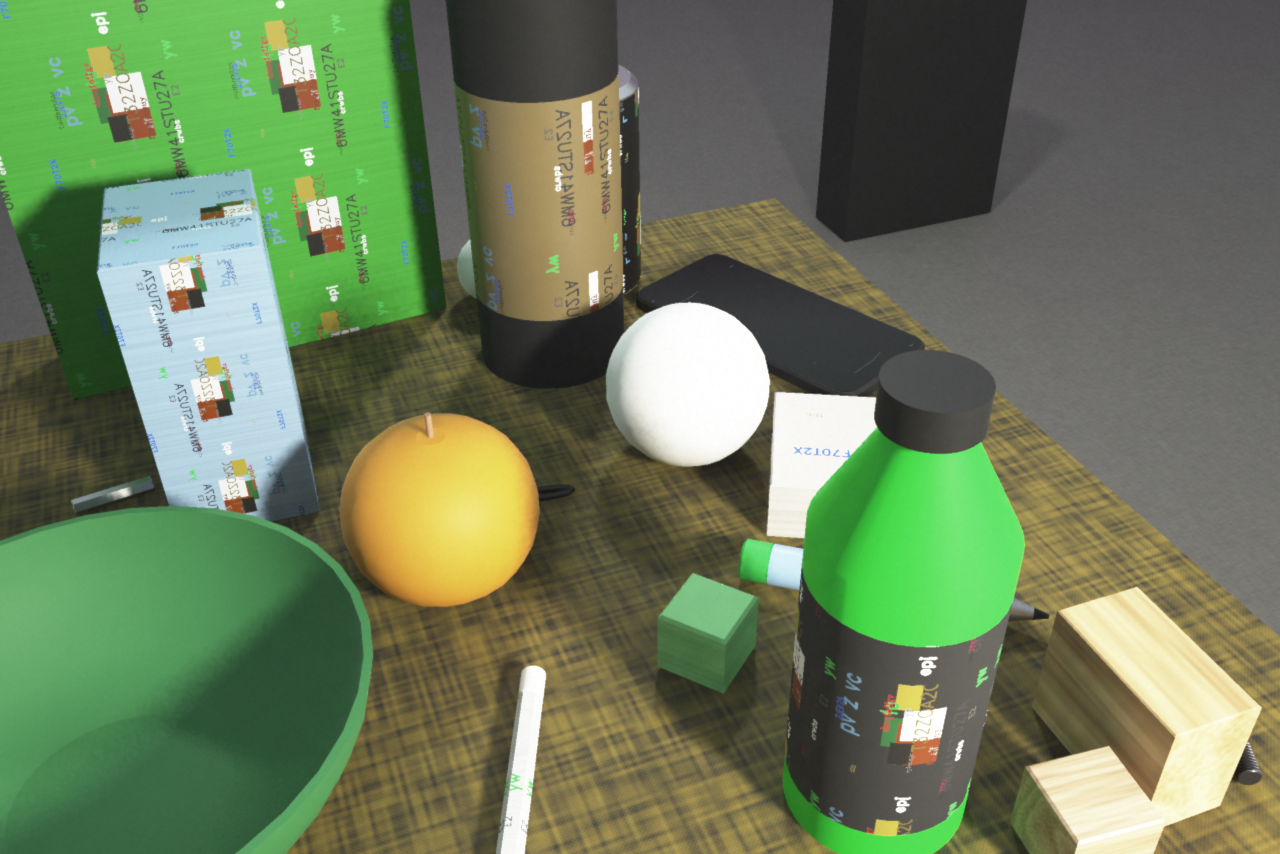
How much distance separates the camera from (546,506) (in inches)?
21.08

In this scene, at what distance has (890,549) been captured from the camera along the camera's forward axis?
32.0 cm

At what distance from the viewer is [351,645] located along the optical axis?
409 mm

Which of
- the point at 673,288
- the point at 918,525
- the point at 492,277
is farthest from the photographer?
the point at 673,288

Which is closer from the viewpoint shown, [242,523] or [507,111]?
[242,523]

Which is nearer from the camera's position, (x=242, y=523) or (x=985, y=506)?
(x=985, y=506)

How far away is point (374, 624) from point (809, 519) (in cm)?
20.9

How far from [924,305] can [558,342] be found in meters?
1.497

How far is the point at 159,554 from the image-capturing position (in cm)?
45.1

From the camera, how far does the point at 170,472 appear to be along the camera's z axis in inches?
19.62

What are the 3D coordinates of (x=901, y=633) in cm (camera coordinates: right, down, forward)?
(7.1, 5.6, 32.7)

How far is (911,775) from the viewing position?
36.0 centimetres

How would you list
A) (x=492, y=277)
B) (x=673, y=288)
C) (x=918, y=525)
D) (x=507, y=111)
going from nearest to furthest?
1. (x=918, y=525)
2. (x=507, y=111)
3. (x=492, y=277)
4. (x=673, y=288)

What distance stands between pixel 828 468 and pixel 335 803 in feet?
0.775

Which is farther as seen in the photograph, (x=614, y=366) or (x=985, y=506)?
(x=614, y=366)

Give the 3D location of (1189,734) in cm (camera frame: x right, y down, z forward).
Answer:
(16.8, 9.4, 36.7)

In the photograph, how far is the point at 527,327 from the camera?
1.942 feet

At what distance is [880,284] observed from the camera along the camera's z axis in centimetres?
205.3

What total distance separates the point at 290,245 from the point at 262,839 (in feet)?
1.184

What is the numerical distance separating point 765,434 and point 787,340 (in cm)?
7.5

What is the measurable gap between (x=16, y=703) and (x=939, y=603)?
1.068ft

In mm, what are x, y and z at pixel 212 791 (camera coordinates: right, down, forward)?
(-145, 124, 407)

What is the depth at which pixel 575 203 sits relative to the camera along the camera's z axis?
1.827 feet
